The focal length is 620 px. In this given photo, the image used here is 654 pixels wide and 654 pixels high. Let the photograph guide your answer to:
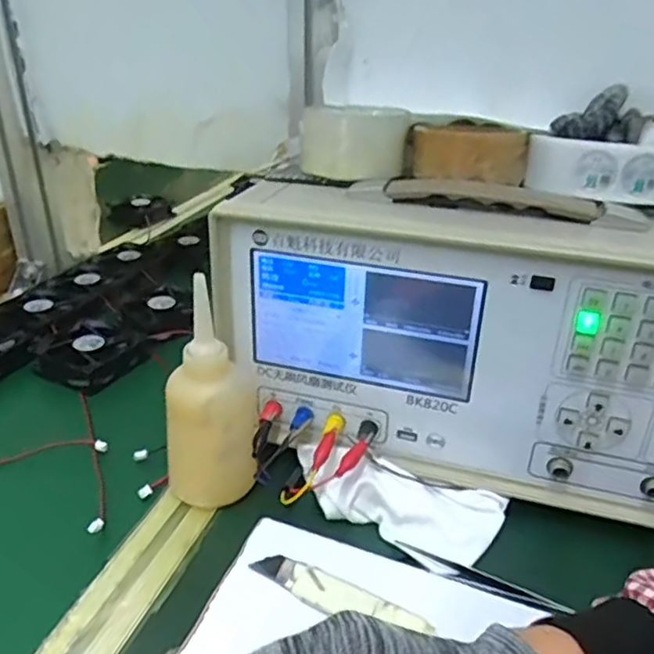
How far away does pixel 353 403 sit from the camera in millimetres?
453

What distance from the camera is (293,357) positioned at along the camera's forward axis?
45.2 cm

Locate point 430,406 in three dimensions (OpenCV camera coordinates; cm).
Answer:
(7.2, 5.5, 43.5)

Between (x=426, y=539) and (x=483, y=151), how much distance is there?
26.7 centimetres

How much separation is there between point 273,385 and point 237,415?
1.92 inches

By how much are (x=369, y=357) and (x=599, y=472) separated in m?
0.171

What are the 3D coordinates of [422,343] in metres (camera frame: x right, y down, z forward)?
(0.064, 0.011, 0.418)

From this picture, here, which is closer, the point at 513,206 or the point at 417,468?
the point at 513,206

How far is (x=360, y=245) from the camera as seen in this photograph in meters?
0.398

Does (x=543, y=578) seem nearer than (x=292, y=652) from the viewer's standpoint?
No

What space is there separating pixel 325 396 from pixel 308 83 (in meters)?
0.269

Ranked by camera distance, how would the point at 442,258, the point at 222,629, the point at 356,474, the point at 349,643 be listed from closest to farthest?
1. the point at 349,643
2. the point at 222,629
3. the point at 442,258
4. the point at 356,474

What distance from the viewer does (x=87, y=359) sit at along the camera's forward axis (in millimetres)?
568

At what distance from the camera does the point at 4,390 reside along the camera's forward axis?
56.0 centimetres

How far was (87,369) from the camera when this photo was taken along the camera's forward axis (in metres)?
0.558

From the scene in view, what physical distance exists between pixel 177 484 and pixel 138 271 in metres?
0.396

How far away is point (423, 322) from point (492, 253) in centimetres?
6.9

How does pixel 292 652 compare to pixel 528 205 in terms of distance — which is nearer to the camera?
pixel 292 652

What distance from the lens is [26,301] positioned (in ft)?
2.230

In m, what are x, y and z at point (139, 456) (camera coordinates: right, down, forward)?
(-0.145, 0.100, 0.481)

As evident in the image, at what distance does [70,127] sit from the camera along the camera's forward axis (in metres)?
0.655

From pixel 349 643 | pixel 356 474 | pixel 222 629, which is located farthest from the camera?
pixel 356 474

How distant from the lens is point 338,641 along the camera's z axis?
25.6cm
